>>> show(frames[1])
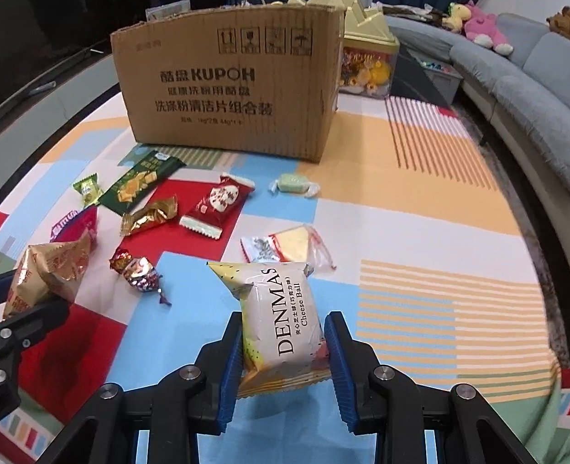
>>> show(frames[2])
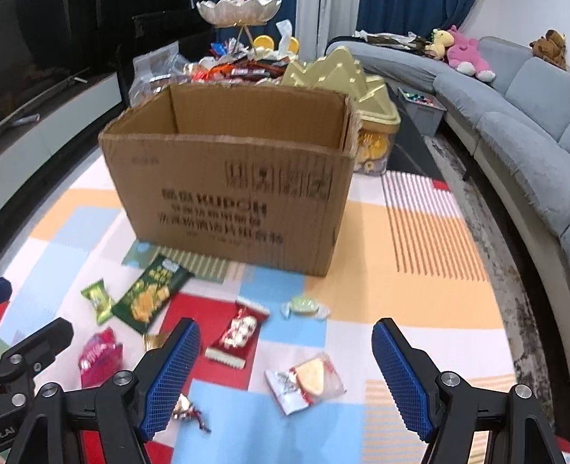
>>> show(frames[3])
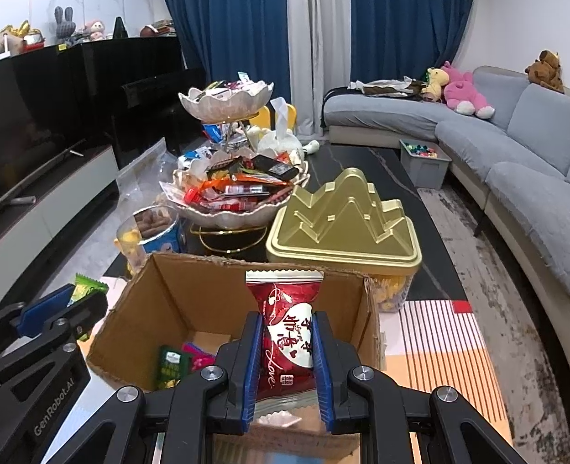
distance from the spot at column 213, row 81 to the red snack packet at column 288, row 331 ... 2629 millimeters.
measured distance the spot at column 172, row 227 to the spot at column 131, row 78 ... 2022 millimeters.
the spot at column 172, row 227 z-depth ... 356 millimeters.
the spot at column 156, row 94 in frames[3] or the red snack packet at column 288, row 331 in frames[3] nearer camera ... The red snack packet at column 288, row 331 in frames[3].
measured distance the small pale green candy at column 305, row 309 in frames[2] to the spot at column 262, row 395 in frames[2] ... 90 millimeters.
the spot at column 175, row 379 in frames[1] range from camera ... 67 millimeters.
